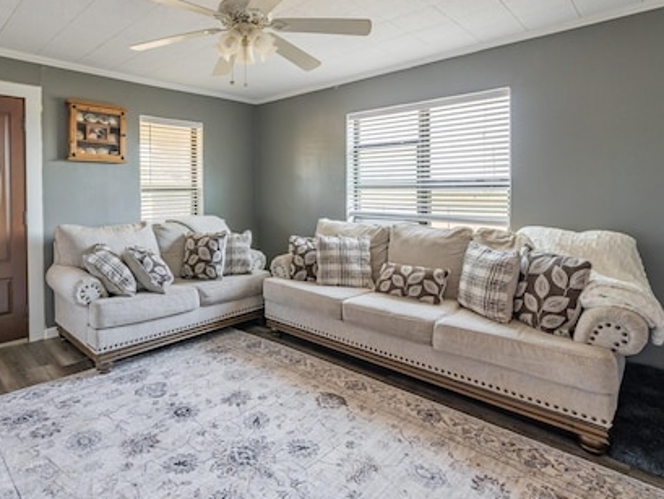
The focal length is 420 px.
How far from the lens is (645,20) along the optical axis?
2750 millimetres

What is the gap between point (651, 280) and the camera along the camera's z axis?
2.91 meters

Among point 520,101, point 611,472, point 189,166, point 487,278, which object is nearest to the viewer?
point 611,472

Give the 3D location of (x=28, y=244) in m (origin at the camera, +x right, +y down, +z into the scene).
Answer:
(-2.73, -0.06, 3.62)

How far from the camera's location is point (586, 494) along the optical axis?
1.92 metres

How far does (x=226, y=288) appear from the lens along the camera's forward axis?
3800mm

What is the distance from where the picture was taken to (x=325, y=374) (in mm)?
3039

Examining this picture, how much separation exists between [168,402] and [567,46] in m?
3.73

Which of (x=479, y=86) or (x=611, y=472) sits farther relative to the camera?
(x=479, y=86)

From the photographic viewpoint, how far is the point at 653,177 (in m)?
2.84

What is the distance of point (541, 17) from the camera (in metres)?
2.89

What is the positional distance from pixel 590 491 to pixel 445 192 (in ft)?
8.33

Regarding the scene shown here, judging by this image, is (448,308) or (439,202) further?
(439,202)

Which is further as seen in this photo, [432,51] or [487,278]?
[432,51]

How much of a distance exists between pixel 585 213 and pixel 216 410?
2895mm

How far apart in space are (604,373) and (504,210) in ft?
5.53

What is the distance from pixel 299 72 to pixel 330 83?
0.54 metres

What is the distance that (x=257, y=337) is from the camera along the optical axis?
3.77 meters

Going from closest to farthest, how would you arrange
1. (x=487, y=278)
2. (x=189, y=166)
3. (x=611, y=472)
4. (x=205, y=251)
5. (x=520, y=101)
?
(x=611, y=472) < (x=487, y=278) < (x=520, y=101) < (x=205, y=251) < (x=189, y=166)

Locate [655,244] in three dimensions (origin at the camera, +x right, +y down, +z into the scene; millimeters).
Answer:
(2147, -48, 2871)

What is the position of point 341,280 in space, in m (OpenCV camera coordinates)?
(0.07, 0.25, 3.63)

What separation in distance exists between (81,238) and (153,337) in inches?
44.9

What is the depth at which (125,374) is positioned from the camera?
2.99 meters
